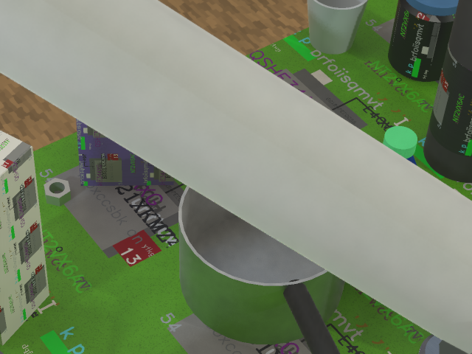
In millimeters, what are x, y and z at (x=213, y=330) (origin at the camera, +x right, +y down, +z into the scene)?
(-22, 148, 1111)

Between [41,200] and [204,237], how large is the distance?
179 millimetres

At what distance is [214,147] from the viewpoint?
51.8 cm

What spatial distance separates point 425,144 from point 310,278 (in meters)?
0.308

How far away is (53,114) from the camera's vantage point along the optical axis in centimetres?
256.9

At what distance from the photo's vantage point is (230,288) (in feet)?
3.435

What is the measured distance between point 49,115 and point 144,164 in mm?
1398

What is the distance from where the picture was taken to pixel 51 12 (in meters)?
0.499

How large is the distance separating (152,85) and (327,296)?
0.607 meters

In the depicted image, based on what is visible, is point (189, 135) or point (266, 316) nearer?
point (189, 135)

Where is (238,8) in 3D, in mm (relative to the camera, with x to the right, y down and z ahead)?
(6, -419, 2859)

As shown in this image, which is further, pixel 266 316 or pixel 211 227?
pixel 211 227

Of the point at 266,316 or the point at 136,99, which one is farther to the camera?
the point at 266,316

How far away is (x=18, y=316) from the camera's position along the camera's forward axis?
1.089 metres

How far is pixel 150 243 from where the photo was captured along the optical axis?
1181 mm

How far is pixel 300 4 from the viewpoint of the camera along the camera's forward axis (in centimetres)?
288.3

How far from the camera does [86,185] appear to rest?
1230 mm
